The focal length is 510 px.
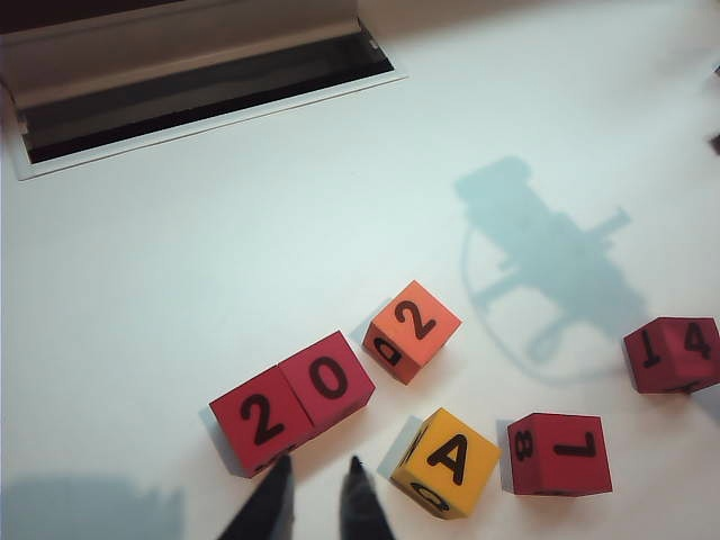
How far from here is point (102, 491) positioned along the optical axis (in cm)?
34.9

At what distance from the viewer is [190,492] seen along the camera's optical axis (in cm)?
35.7

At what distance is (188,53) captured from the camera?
53.8 cm

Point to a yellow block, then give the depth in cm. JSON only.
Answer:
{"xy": [447, 460], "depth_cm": 34.2}

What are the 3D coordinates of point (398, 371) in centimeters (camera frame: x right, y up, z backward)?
(2.3, -7.9, -40.2)

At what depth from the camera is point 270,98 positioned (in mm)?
532

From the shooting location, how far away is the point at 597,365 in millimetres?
446

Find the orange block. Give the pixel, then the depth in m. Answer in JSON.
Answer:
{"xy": [413, 327], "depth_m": 0.382}

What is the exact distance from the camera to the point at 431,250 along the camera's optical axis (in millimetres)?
476

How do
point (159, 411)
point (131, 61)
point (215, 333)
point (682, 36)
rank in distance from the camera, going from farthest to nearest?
point (682, 36) > point (131, 61) > point (215, 333) > point (159, 411)

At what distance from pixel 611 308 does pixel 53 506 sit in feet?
1.54

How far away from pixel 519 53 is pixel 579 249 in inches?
10.71

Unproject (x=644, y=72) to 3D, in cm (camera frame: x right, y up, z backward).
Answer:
(34.1, 24.7, -63.8)

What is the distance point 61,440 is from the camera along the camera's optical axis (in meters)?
0.36

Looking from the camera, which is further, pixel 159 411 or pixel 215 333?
pixel 215 333

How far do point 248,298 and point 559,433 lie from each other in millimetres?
261

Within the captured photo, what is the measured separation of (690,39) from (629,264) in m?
0.40

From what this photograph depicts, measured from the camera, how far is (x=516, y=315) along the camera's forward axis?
0.46 m
